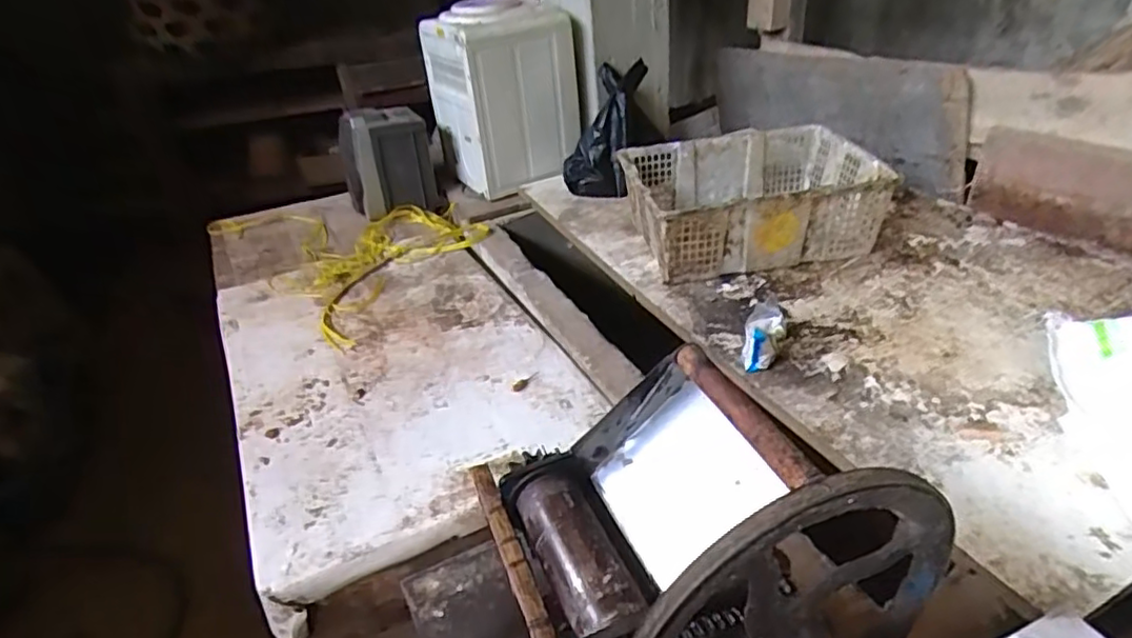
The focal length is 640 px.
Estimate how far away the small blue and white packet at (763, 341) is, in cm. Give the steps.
Opposite edges: (768, 299), (759, 371)
Actual span: about 11.8 cm
Span in pixels = sqrt((768 - 759)^2 + (371 - 299)^2) = 73 px
Depth = focal length * actual span / span in pixels = 640 * 11.8 / 73 = 103.5 cm
